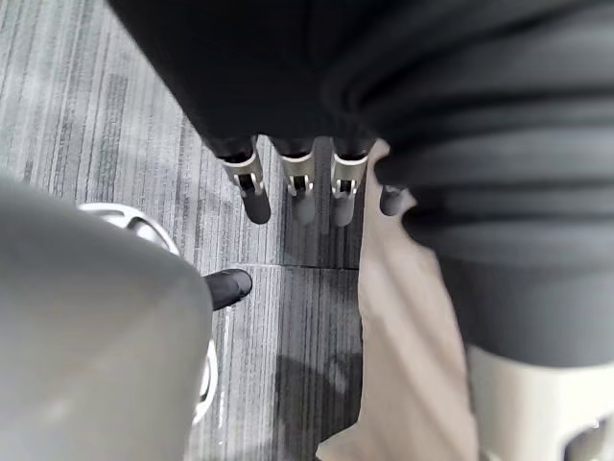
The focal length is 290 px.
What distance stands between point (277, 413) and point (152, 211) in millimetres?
454

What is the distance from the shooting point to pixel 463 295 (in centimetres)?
6.6

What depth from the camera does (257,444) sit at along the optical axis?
1.840 feet

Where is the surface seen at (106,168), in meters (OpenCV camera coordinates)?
(-0.364, -0.123, 0.506)

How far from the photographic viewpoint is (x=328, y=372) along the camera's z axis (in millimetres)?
611

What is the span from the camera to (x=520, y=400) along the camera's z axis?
0.062 meters

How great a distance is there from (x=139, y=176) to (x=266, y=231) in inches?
9.66

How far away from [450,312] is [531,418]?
0.711ft

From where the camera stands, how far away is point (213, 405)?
1.775 feet

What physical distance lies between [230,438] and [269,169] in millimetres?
523

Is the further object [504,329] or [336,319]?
[336,319]

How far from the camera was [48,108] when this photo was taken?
1.588ft

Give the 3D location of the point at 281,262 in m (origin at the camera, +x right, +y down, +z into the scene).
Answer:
(-0.069, 0.048, 0.594)

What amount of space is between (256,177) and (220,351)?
1.641 feet

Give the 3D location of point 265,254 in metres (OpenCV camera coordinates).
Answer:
(-0.101, 0.029, 0.584)

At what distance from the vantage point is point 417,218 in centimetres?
6.6

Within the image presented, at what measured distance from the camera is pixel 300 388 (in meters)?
0.592

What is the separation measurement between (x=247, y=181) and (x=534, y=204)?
0.379 feet

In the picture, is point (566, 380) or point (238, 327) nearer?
point (566, 380)

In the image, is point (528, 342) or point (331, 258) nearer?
point (528, 342)

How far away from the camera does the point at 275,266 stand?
590 millimetres
